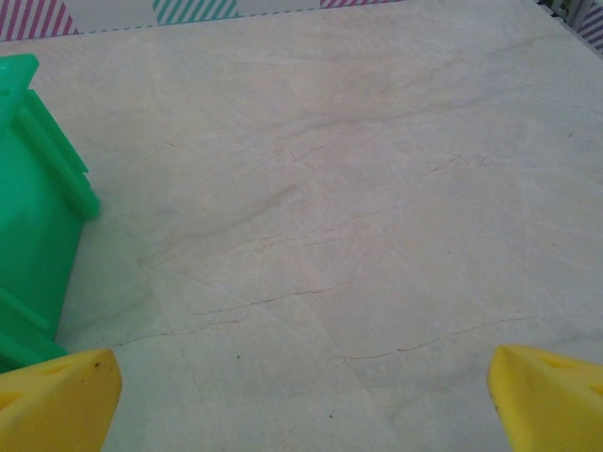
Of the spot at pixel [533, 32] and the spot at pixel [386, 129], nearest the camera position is the spot at pixel [386, 129].
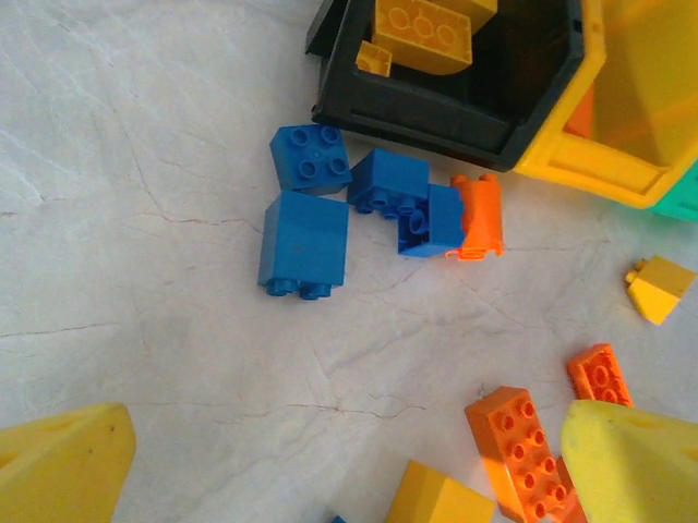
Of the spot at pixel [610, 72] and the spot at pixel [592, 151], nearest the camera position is the spot at pixel [592, 151].
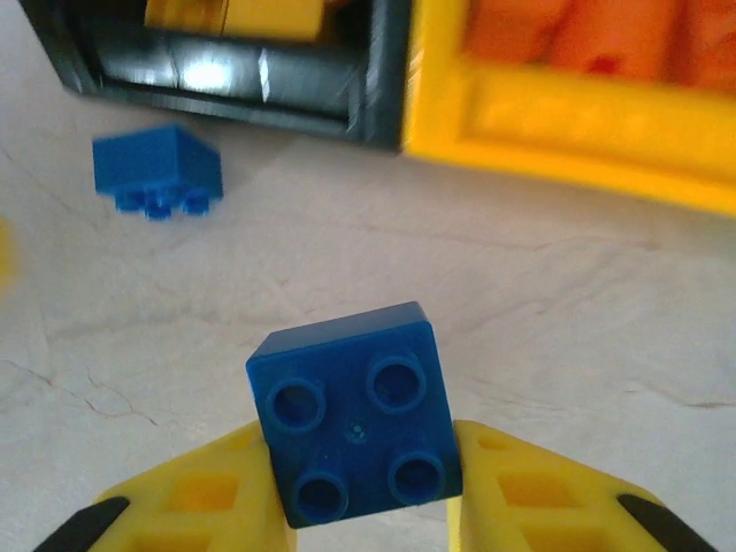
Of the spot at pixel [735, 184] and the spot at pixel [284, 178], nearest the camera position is the spot at pixel [735, 184].
